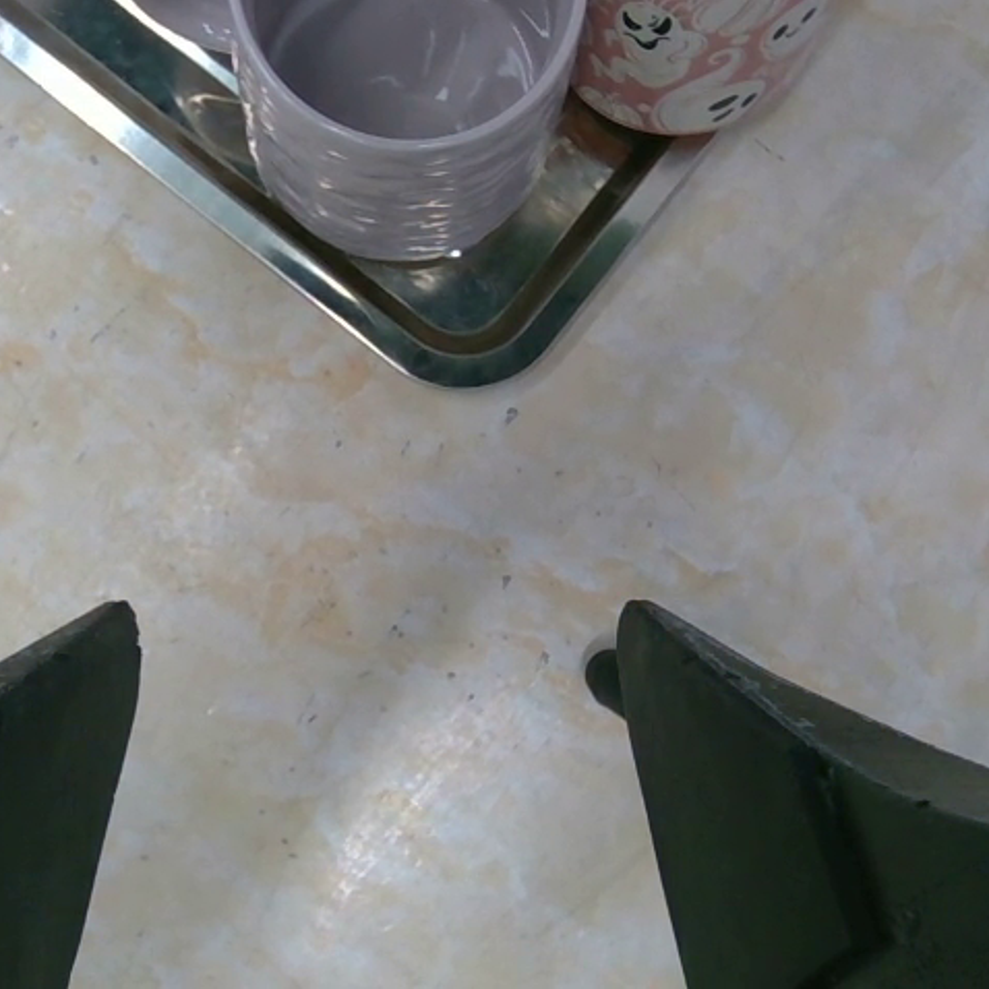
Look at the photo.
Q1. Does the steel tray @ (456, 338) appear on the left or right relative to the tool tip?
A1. right

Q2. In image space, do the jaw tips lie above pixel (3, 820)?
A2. yes

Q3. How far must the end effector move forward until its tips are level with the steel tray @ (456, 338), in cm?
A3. 15.9 centimetres

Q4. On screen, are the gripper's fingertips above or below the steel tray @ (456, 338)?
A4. below

